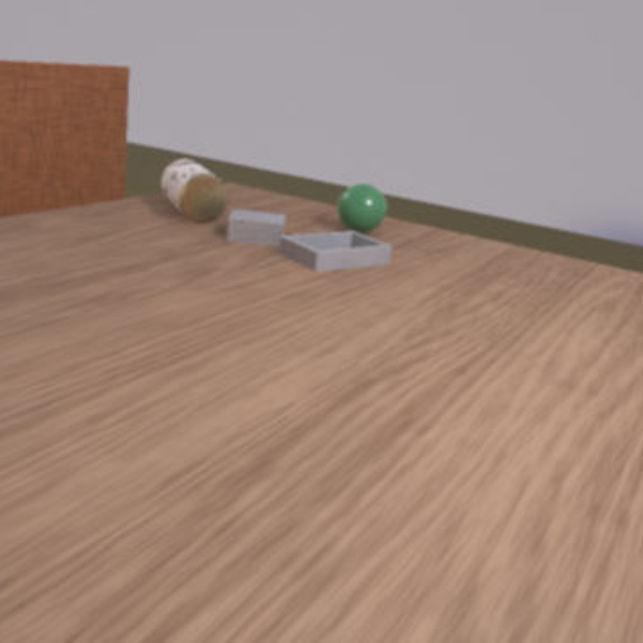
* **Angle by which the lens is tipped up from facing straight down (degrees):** 70 degrees
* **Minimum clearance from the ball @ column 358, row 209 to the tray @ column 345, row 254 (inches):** 2.5 in
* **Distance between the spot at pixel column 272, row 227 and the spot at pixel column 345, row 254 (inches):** 4.4 in
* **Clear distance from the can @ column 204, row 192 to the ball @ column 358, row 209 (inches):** 6.0 in
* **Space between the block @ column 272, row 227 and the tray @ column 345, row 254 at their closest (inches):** 1.1 in
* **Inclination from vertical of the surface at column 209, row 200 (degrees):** 0 degrees
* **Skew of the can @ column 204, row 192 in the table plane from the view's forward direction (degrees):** 26 degrees
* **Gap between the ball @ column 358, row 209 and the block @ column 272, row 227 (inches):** 3.6 in
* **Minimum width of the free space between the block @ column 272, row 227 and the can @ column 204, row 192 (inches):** 1.1 in
